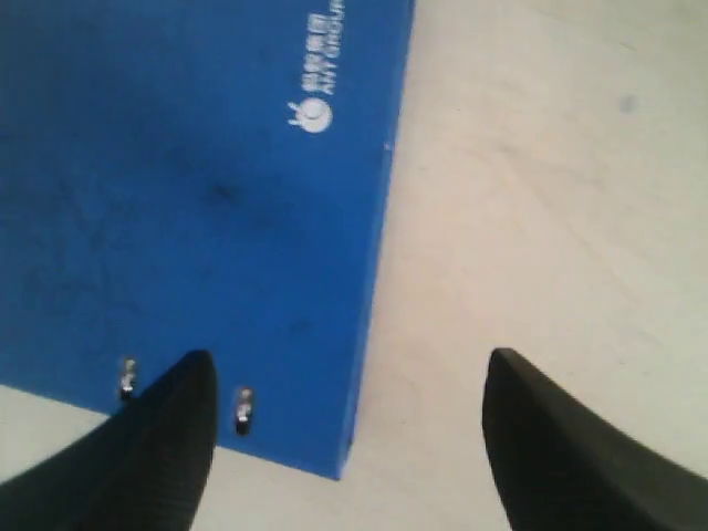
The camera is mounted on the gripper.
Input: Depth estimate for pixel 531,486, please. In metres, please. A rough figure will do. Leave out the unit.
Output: 0.09
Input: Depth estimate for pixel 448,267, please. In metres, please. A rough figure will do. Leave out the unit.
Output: 0.17
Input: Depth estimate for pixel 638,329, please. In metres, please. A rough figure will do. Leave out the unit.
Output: 0.16
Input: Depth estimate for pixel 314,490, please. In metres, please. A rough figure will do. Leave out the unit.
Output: 0.19
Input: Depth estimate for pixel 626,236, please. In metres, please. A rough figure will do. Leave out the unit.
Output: 0.16
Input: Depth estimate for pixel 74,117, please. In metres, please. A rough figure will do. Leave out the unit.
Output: 0.17
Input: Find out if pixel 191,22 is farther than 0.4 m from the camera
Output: Nope.
